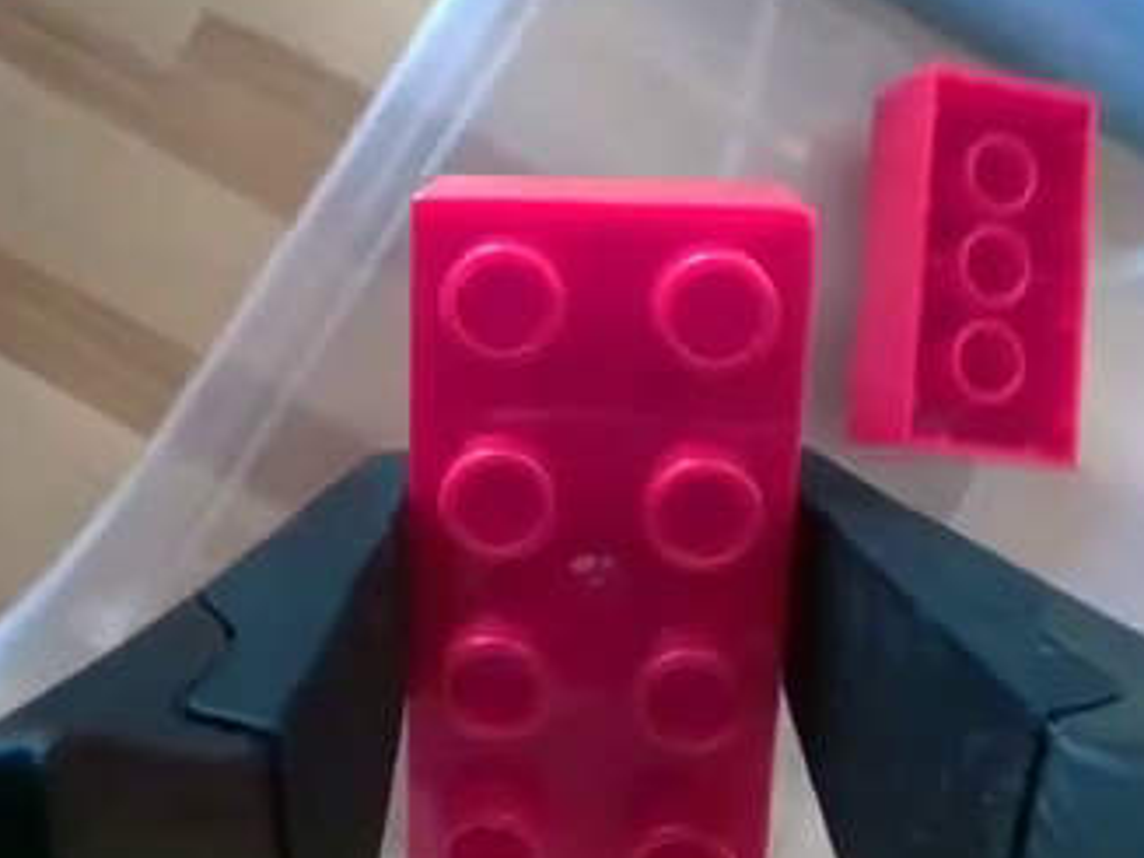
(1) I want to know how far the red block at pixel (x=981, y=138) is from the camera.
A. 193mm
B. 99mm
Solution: A
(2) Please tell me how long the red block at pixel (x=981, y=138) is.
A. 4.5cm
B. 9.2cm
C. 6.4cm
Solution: C
